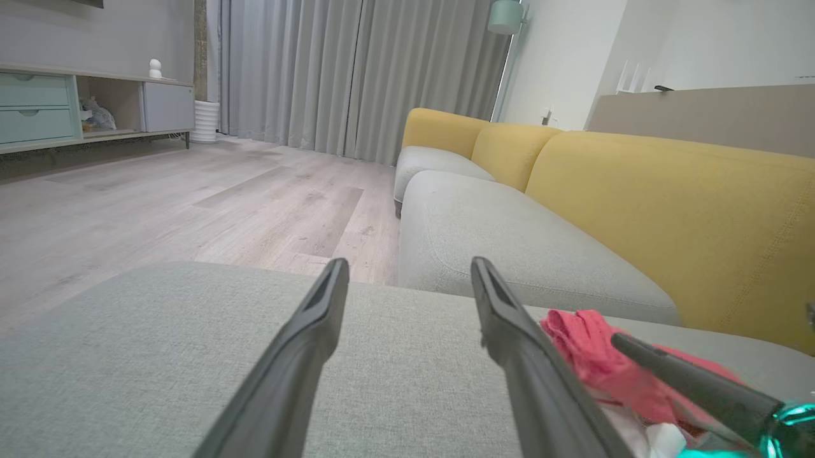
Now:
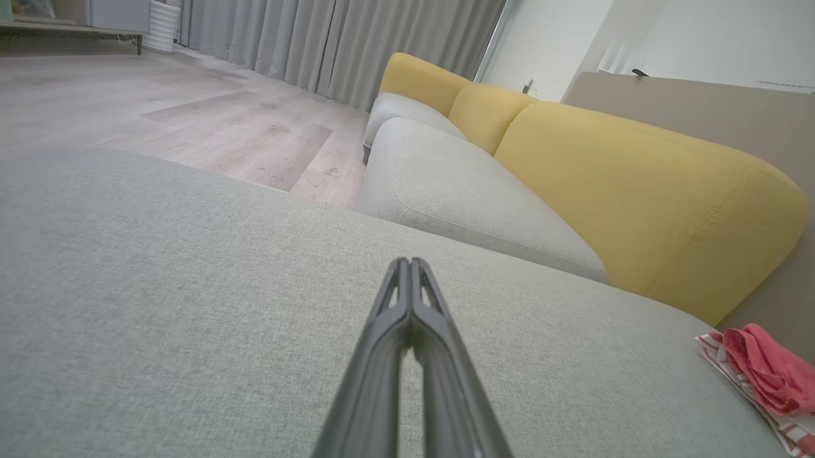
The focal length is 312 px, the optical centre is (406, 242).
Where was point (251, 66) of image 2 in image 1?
[284, 142]
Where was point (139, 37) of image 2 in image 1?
[186, 133]
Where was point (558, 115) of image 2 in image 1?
[586, 144]
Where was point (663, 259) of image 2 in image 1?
[740, 286]
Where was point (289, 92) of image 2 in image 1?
[320, 160]
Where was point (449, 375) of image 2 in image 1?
on the gripper
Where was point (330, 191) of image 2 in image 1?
[368, 251]
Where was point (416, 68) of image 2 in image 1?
[433, 119]
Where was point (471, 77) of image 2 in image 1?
[488, 118]
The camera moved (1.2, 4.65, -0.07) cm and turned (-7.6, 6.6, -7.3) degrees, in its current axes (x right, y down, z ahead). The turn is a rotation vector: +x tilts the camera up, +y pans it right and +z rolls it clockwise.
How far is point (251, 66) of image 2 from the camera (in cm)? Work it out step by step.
Match in image 1: (284, 142)
Lens distortion: small
Without the rotation = (284, 142) rotated by (7.6, -6.6, 7.3) degrees = (250, 68)
Shift in y = 68 − 66 = 2 px, too small to triangulate
Depth by eye ≈ 309.5 cm
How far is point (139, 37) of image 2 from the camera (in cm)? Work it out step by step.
Match in image 1: (186, 133)
Lens distortion: too large to triangulate
Depth by eye ≈ 206.8 cm
